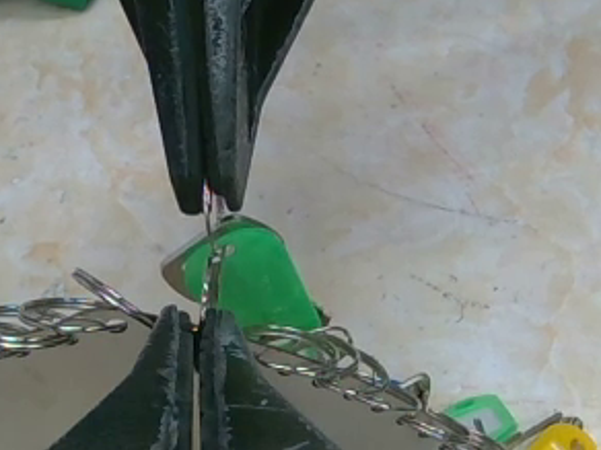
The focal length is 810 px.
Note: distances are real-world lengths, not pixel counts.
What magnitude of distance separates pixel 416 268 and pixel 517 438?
79 millimetres

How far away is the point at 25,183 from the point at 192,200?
0.285 metres

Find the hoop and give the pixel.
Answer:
(7, 333)

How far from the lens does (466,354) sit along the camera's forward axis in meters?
0.300

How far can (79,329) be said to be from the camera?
0.139m

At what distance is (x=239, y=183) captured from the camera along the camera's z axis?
0.501 ft

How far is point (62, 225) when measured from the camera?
382 millimetres

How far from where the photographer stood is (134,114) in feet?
1.376

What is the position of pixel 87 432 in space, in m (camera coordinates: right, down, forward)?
(-0.024, 0.023, 0.087)

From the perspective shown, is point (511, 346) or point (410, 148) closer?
point (511, 346)

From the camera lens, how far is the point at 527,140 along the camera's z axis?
1.155 ft

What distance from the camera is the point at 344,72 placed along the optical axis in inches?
15.82

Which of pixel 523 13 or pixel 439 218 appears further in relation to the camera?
pixel 523 13

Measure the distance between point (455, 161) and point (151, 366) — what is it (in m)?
0.262

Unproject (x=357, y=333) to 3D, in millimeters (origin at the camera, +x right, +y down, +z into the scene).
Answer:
(21, 42, 314)

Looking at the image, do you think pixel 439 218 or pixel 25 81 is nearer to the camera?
pixel 439 218

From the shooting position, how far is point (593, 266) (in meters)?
0.311

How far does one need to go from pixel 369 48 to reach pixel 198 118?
0.907ft
